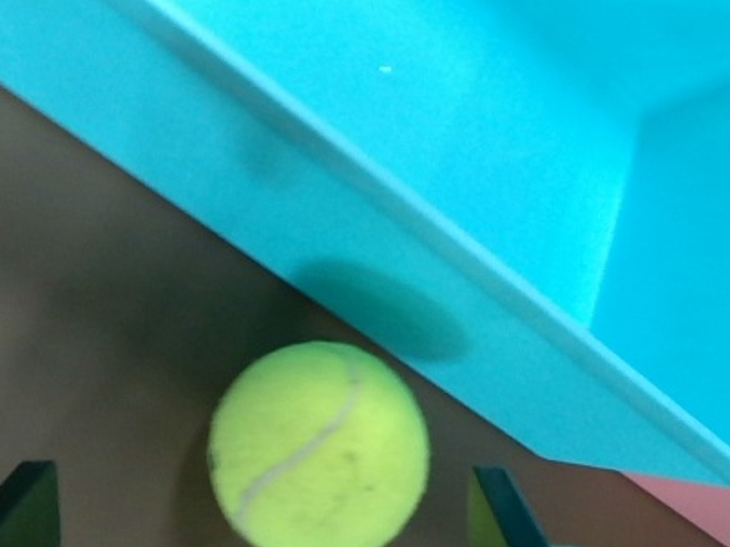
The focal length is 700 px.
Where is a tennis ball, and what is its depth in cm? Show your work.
Position in the image: (317, 455)
Edge pixels: (238, 535), (397, 376)
Apparent size = √((397 − 238)² + (535 − 376)²) = 225 px
Physical size ≈ 6.6 cm
Distance from the camera = focal length × physical size / apparent size = 700 × 6.6 / 225 = 20.5 cm
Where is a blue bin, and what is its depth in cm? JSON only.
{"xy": [457, 26], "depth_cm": 34.7}
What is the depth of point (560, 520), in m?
0.30
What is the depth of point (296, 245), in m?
0.23
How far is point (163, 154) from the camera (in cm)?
21.8
